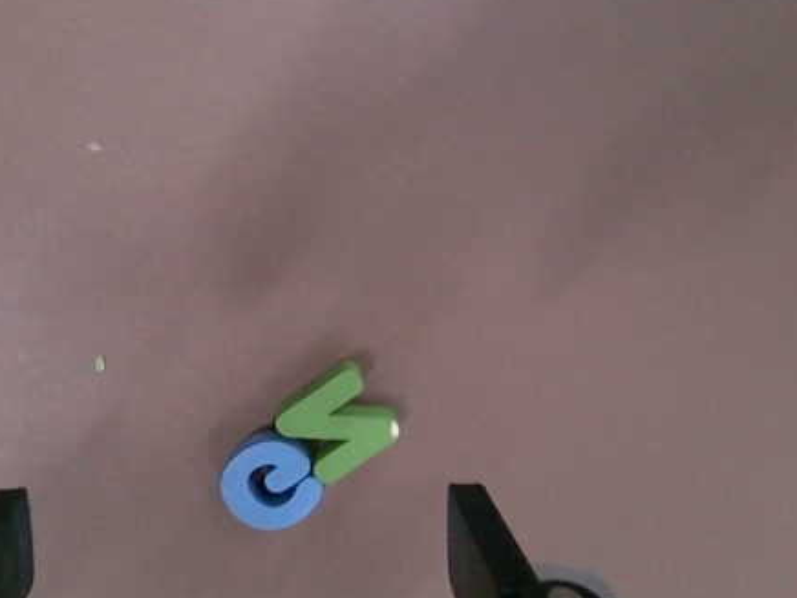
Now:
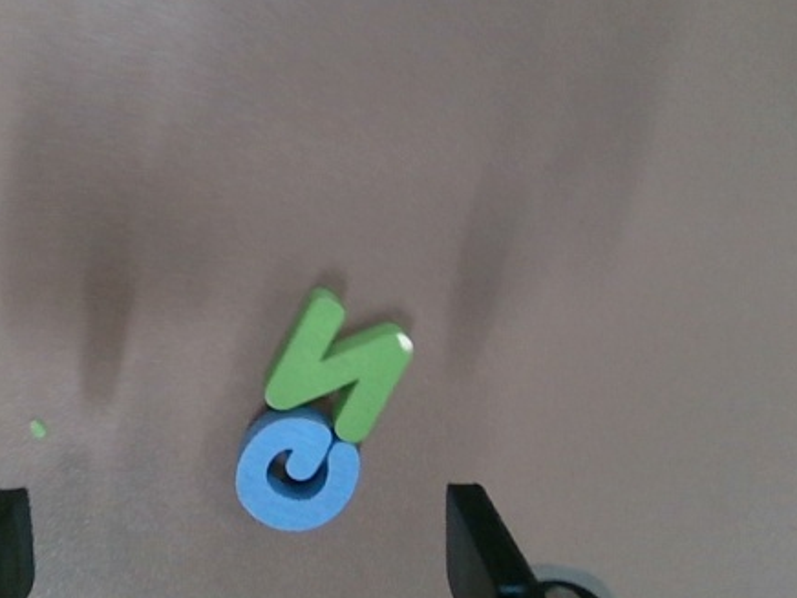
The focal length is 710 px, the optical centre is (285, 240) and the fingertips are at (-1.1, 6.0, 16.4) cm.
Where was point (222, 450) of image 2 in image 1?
[223, 442]
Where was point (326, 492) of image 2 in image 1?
[285, 509]
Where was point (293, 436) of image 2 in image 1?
[282, 457]
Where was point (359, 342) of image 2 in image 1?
[361, 414]
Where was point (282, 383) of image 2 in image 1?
[292, 417]
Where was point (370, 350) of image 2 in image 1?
[366, 423]
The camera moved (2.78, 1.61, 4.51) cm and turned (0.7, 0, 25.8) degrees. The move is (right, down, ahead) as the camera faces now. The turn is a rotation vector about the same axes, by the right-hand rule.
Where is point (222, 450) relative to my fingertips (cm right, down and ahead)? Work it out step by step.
Match in image 1: (223, 442)
Lens distortion: small
Corrected for the turn = (223, 442) rotated by (-0.7, 0, -25.8) degrees = (319, 458)
Shift in x = 319 - 222 = 97 px
Pixels from centre = 319 - 285 = 34 px
Depth = (focal length * move right - pixels from centre * move ahead) / shift = (710 * 2.78 - 34 * 4.51) / 97 = (1973.8 - 153.34) / 97 = 1820.46 / 97 = 18.8 cm
Right of the camera = (x - centre x) * depth / focal length = (222 - 285) * 18.8 / 710 = -1.7 cm
Down from the camera = (y - centre y) * depth / focal length = (450 - 240) * 18.8 / 710 = 5.6 cm
From the fingertips = (right, down, depth) - fingertips = (-1.7, 5.6, 18.8) - (-1.1, 6.0, 16.4) = (-0.6, -0.4, 2.4) cm
Between the fingers? no
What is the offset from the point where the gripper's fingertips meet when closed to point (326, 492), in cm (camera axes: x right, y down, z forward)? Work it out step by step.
Match in image 1: (285, 509)
Lens distortion: small
Corrected for the turn = (285, 509) rotated by (-0.7, 0, -25.8) degrees = (405, 492)
Shift in x = 405 - 326 = 79 px
Pixels from centre = 405 - 285 = 120 px
Depth = (focal length * move right - pixels from centre * move ahead) / shift = (710 * 2.78 - 120 * 4.51) / 79 = (1973.8 - 541.2) / 79 = 1432.6 / 79 = 18.1 cm
Right of the camera = (x - centre x) * depth / focal length = (326 - 285) * 18.1 / 710 = 1.0 cm
Down from the camera = (y - centre y) * depth / focal length = (492 - 240) * 18.1 / 710 = 6.4 cm
From the fingertips = (right, down, depth) - fingertips = (1.0, 6.4, 18.1) - (-1.1, 6.0, 16.4) = (2.1, 0.4, 1.7) cm
Between the fingers? no
